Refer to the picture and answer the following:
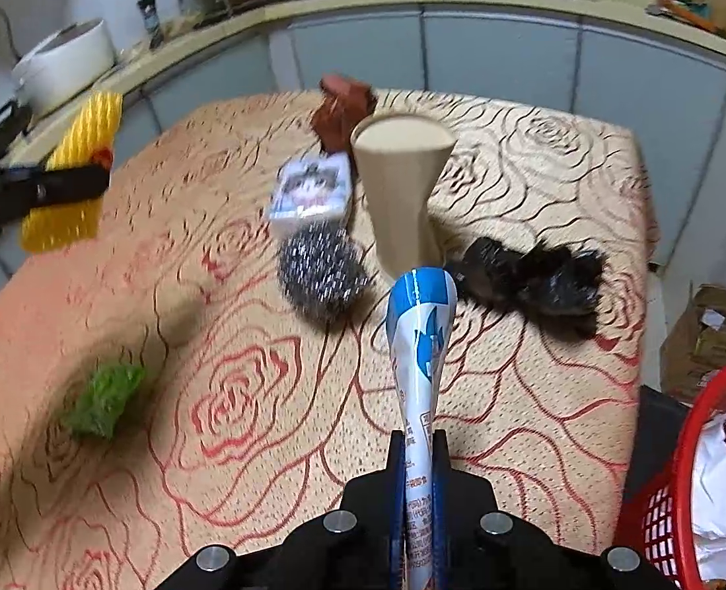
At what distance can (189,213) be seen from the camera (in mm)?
355

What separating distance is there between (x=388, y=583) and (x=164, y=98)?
930mm

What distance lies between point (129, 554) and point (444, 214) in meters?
0.29

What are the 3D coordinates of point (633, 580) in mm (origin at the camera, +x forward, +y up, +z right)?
(46, -49, 46)

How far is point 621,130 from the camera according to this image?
0.35 m

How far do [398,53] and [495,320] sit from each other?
920mm

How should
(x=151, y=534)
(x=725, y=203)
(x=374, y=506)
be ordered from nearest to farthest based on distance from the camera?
1. (x=374, y=506)
2. (x=151, y=534)
3. (x=725, y=203)

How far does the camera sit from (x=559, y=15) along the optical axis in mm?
661

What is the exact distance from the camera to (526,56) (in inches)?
30.19

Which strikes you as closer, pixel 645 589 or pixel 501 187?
pixel 645 589

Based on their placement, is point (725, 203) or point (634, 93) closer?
point (725, 203)

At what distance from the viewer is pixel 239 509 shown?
0.542 ft

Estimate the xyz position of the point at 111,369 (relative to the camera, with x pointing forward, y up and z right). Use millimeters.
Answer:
(217, -40, -160)

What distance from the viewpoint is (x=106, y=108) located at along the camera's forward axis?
0.517 feet

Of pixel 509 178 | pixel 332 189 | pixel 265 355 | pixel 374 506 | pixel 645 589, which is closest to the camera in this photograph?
pixel 645 589

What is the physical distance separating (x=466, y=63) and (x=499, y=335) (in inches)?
34.58

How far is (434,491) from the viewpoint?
0.279ft

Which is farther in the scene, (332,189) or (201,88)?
(201,88)

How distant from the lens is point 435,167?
0.19 meters

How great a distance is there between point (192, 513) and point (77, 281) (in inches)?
11.20

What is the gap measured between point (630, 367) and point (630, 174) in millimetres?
210

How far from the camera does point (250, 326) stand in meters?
0.24

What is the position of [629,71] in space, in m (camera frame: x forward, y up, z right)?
(0.672, 0.534, 0.567)
